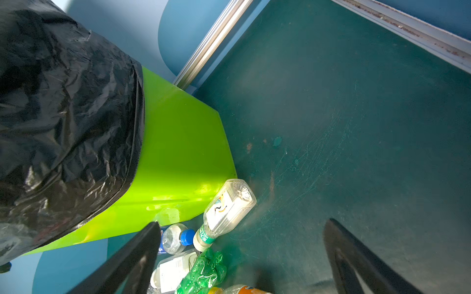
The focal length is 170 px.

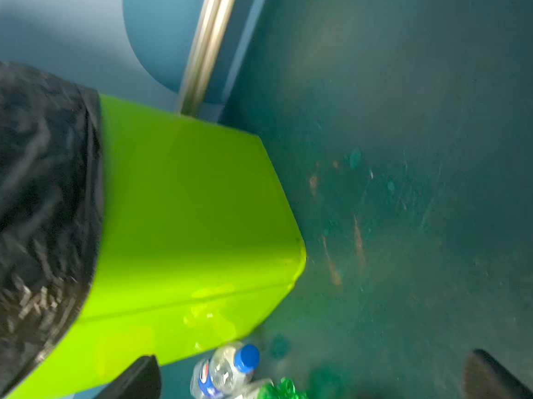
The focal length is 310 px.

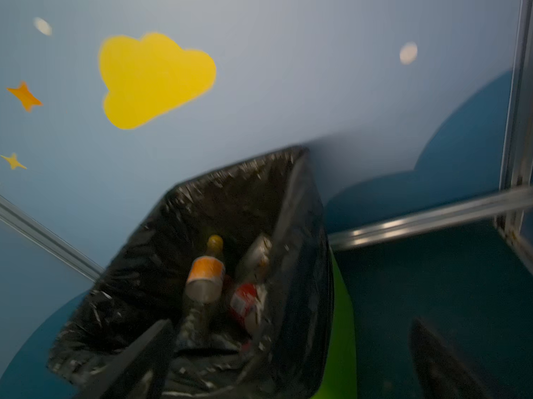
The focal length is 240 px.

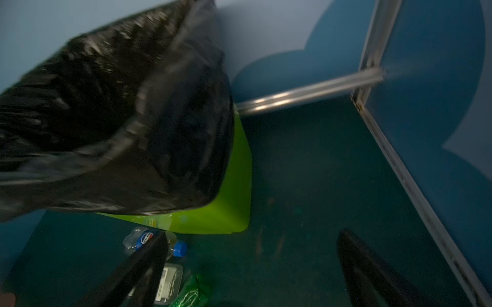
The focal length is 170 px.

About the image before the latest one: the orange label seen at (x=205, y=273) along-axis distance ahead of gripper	244mm
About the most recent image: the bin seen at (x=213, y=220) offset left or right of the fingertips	Left: 57mm
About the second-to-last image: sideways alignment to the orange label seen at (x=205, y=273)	Left: 125mm
